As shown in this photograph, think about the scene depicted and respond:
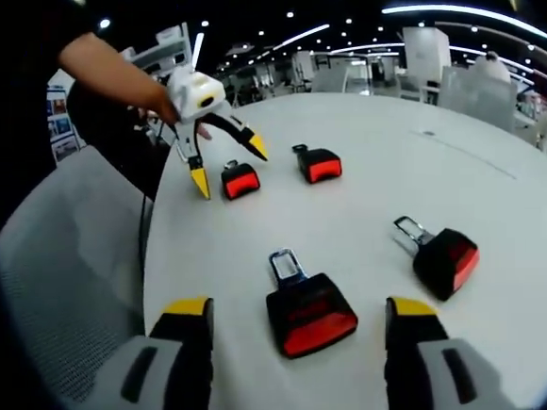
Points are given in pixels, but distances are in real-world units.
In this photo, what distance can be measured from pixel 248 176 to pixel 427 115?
69.1cm

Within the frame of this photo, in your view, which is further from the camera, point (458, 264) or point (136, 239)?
point (136, 239)

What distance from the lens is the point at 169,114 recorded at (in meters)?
0.272

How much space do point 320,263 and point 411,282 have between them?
79 millimetres

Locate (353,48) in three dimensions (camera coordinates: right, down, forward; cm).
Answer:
(220.8, -469.5, 417.7)

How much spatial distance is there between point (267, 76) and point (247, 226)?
640.7 cm

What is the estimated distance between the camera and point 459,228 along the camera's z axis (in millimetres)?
137

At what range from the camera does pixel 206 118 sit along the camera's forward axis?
301 mm

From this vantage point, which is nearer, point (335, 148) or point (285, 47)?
point (335, 148)

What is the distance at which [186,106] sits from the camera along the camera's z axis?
0.768 feet

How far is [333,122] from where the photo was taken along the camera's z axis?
0.518 m

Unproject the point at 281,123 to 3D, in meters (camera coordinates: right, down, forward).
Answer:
(0.022, -0.262, 0.605)

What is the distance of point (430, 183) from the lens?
0.676ft

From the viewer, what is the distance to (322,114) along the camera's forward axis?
62.1 centimetres

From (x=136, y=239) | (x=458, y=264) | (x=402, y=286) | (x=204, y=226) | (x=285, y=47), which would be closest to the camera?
(x=458, y=264)

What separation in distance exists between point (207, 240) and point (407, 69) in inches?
212.85

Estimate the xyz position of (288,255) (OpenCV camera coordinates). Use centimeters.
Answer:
(1.3, 4.6, 17.4)

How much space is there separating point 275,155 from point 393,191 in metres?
0.233

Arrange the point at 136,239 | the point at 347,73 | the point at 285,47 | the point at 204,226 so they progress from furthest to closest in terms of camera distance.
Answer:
1. the point at 285,47
2. the point at 347,73
3. the point at 136,239
4. the point at 204,226

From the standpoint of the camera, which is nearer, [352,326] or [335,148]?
[352,326]

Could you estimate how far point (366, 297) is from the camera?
0.122 meters

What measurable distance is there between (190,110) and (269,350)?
29.3 cm

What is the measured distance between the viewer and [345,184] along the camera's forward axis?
0.247 meters
